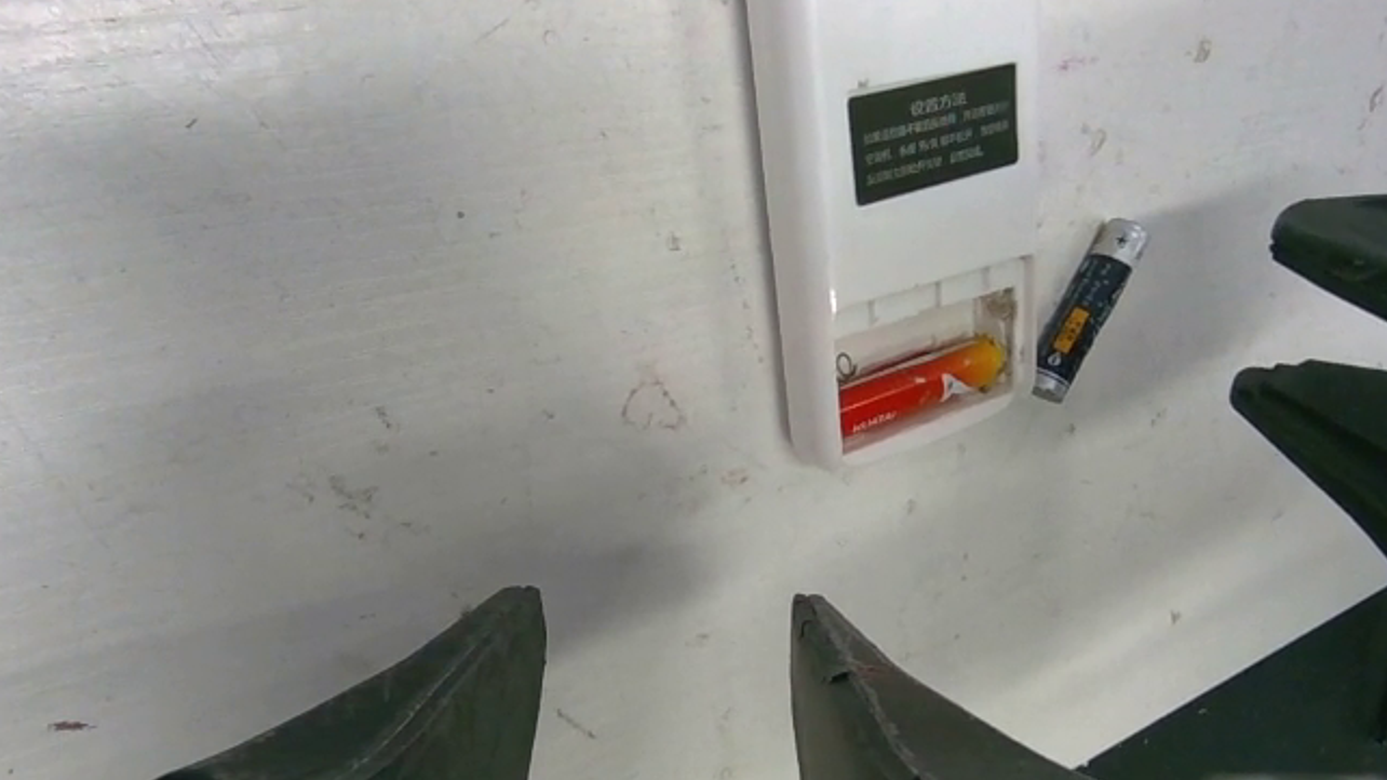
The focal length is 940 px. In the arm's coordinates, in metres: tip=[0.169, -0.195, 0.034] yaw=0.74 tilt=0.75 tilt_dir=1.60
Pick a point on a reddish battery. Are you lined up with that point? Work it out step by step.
Reddish battery: at (919, 387)
Where the gripper would land if lowered vertically: (593, 550)
Error right in the picture ≈ 0.062 m
Error up in the picture ≈ 0.027 m
Picture right, in the arm's axes = (cos(yaw), sin(yaw)) = (cos(0.74), sin(0.74)) = (0.738, 0.674)
Picture up, in the arm's axes = (-sin(yaw), cos(yaw)) = (-0.674, 0.738)
Move = error right * picture right + error up * picture up = 0.062 * (0.738, 0.674) + 0.027 * (-0.674, 0.738) = (0.028, 0.062) m
New position = tip + move = (0.169, -0.195) + (0.028, 0.062) = (0.197, -0.133) m
Length of the move = sqrt(0.028^2 + 0.062^2) = 0.068 m
Lined up (within 0.02 m)? 0.068 >= 0.02, so no
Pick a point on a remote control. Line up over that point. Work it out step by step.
Remote control: at (884, 210)
Where the gripper would land if lowered vertically: (593, 550)
Error right in the picture ≈ 0.047 m
Error up in the picture ≈ 0.060 m
Picture right, in the arm's axes = (cos(yaw), sin(yaw)) = (cos(0.74), sin(0.74)) = (0.738, 0.674)
Picture up, in the arm's axes = (-sin(yaw), cos(yaw)) = (-0.674, 0.738)
Move = error right * picture right + error up * picture up = 0.047 * (0.738, 0.674) + 0.060 * (-0.674, 0.738) = (-0.006, 0.076) m
New position = tip + move = (0.169, -0.195) + (-0.006, 0.076) = (0.163, -0.119) m
Length of the move = sqrt((-0.006)^2 + 0.076^2) = 0.076 m
Lined up before moving (within 0.02 m)? 0.076 >= 0.02, so no
